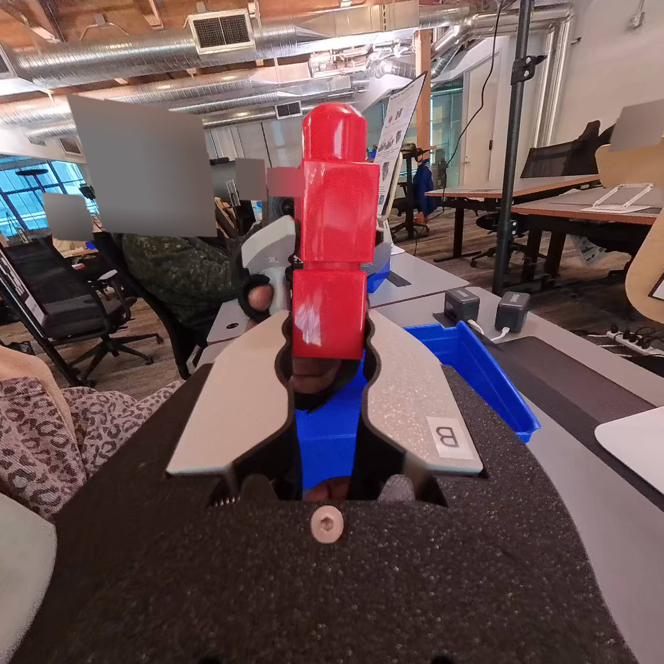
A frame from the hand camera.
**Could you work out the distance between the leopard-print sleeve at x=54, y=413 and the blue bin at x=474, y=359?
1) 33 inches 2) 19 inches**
2

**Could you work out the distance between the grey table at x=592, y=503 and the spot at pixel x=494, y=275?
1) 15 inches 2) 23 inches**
2

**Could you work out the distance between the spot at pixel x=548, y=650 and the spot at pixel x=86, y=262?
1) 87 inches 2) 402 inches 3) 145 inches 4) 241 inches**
3

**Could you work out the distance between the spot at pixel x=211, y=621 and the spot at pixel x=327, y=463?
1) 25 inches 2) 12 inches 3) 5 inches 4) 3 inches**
2

